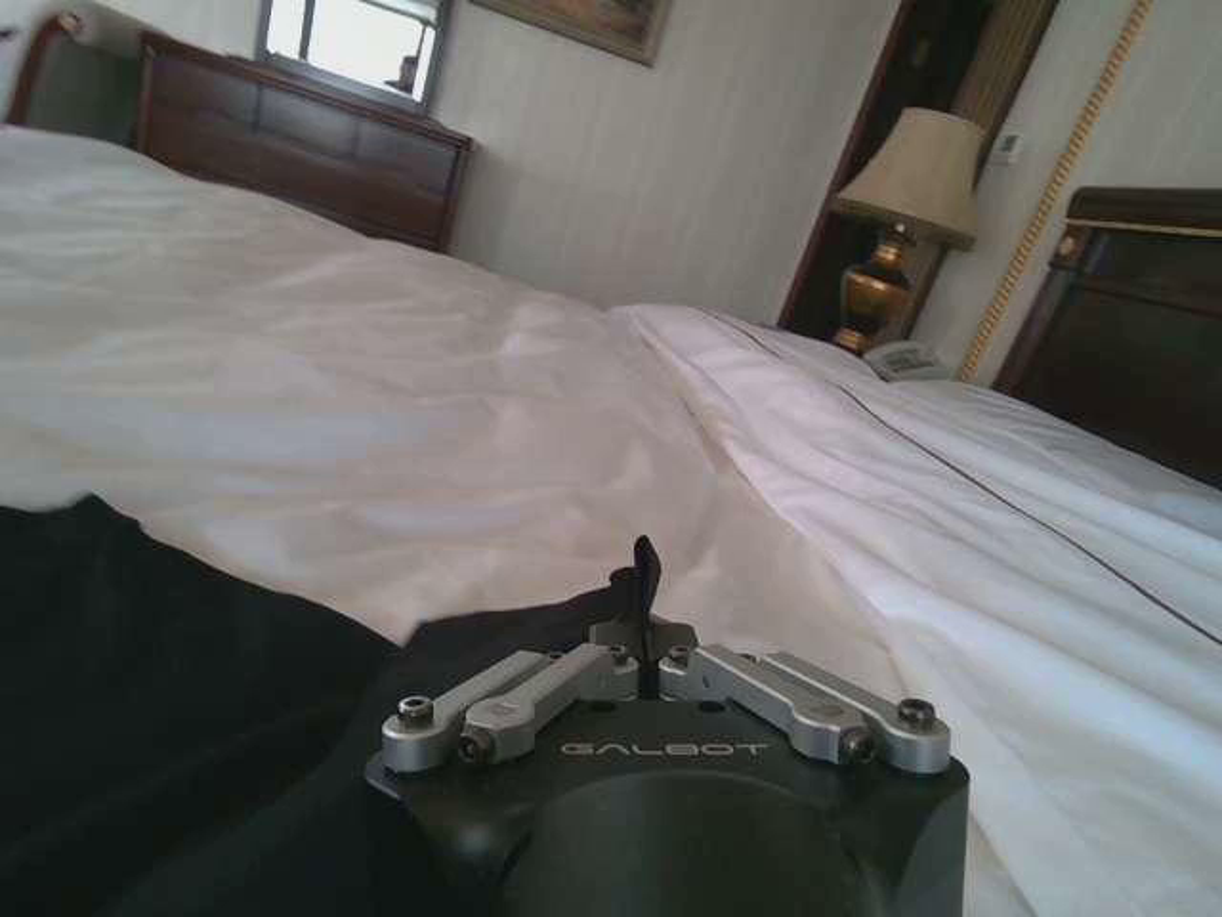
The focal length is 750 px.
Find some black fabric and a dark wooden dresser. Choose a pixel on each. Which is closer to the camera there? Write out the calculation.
Black fabric: pixel (193, 711), depth ~ 26.1 cm
Dark wooden dresser: pixel (375, 167), depth ~ 266.2 cm
Compare the depths: 26.1 < 266.2
Closer to the camera: black fabric
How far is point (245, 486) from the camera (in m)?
0.413
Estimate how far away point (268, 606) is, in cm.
32.1
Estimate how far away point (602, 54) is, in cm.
301.2
